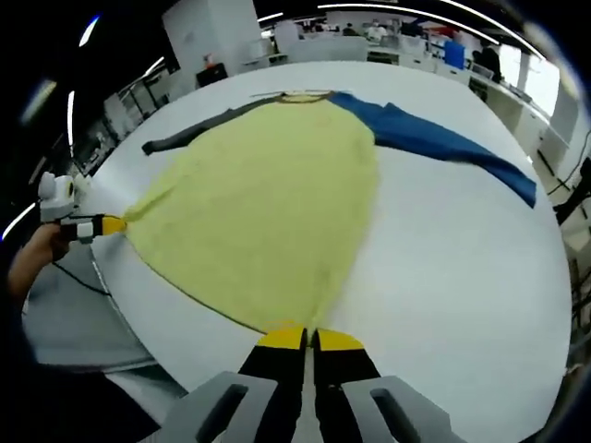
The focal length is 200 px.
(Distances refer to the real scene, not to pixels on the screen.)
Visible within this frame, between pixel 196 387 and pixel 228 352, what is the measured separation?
5.0 cm

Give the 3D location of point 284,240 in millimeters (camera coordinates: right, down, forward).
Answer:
(-16, 3, 157)

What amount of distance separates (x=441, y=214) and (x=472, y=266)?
0.057 metres

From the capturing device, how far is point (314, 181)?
0.193 m

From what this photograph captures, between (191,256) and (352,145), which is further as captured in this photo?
(352,145)

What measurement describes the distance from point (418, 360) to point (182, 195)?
12.43 inches

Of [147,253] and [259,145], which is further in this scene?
[259,145]

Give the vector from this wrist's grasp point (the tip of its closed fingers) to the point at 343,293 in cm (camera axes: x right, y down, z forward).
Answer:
(1.6, -1.5, 0.5)

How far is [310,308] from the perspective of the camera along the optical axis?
0.409ft

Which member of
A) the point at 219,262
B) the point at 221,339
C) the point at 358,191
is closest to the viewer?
the point at 221,339

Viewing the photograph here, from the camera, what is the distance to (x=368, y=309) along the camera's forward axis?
12.4 cm

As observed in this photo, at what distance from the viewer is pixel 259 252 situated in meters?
0.154

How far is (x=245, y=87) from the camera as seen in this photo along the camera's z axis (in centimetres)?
54.6

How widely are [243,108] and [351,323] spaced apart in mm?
477

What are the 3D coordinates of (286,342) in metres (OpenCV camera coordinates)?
(-0.009, 0.053, 0.087)

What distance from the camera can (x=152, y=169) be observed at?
0.322 meters

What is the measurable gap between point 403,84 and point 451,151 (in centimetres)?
36.8

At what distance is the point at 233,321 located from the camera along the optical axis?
134 mm

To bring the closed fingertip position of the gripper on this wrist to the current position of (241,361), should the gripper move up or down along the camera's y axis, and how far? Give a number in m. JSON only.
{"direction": "down", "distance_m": 0.036}

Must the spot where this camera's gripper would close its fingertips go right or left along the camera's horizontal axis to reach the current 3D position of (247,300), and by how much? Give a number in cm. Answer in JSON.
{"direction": "left", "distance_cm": 5.4}

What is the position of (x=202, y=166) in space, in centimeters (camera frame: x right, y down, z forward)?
(-15.7, -10.8, 25.8)

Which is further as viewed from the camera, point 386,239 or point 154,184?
point 154,184

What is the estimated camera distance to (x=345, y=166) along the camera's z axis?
0.648 feet

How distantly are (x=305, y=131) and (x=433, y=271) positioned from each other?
0.780 ft

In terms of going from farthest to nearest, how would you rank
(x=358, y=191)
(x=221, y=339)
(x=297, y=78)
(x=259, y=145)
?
(x=297, y=78) > (x=259, y=145) > (x=358, y=191) > (x=221, y=339)

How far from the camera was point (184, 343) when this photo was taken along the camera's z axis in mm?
127

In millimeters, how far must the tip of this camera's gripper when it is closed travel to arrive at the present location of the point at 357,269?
43
